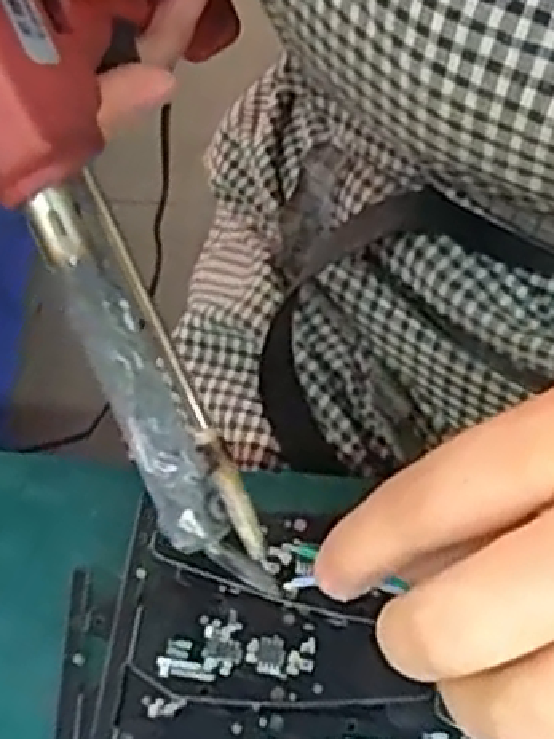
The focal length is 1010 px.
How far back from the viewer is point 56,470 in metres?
0.27

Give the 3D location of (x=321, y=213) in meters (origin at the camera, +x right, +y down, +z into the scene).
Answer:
(0.017, -0.060, 0.380)

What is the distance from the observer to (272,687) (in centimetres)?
23.8

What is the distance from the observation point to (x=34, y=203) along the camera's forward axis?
0.21 meters

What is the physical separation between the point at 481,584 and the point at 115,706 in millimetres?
93

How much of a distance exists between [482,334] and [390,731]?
0.14 meters

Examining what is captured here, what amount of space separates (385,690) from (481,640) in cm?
5.4

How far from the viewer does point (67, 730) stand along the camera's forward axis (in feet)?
0.79

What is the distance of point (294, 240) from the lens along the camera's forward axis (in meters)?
0.39

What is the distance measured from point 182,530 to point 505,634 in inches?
2.64

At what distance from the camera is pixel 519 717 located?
0.19 meters

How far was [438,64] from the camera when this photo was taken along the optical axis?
0.22 meters

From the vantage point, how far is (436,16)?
0.21 meters

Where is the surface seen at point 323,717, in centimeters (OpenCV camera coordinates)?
(1.0, 7.5, 23.5)

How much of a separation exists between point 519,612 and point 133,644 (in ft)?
0.31

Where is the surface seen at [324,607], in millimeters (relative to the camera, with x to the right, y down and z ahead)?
(11, 55, 248)

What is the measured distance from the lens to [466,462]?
0.20 meters

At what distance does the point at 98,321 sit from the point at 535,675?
108mm
